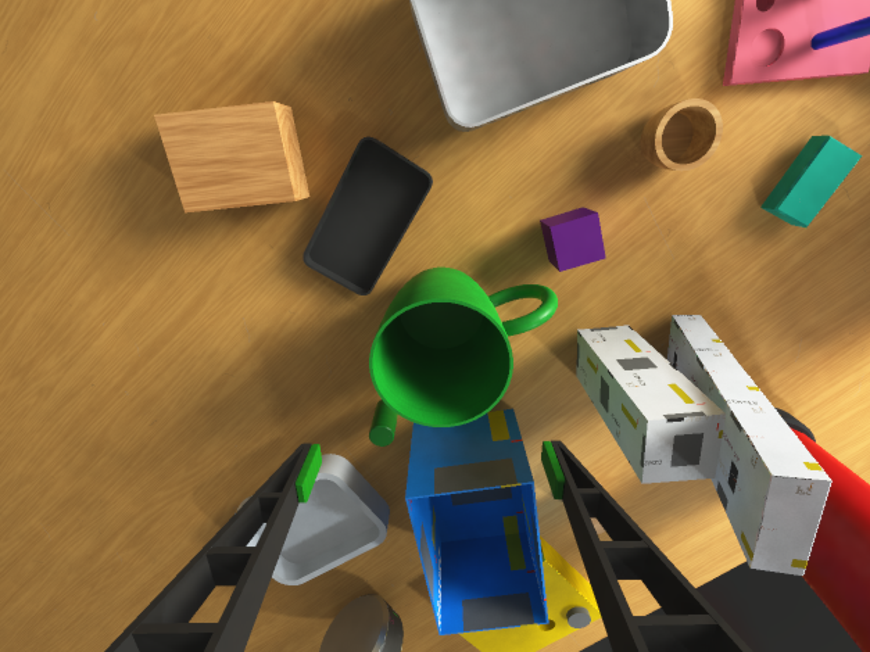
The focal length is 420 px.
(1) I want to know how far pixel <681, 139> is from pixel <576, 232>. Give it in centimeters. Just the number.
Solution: 10
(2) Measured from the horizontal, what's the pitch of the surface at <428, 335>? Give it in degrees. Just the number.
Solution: 0
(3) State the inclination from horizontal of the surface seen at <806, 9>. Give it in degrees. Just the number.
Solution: 0
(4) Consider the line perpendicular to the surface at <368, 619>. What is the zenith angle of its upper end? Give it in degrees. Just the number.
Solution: 90
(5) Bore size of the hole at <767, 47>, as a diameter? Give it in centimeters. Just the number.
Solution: 2
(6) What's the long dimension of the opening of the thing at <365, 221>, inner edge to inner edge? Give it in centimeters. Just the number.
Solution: 10
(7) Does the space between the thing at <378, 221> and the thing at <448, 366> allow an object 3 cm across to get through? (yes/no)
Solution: No
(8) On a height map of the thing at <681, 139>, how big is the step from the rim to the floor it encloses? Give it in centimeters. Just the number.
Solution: 2
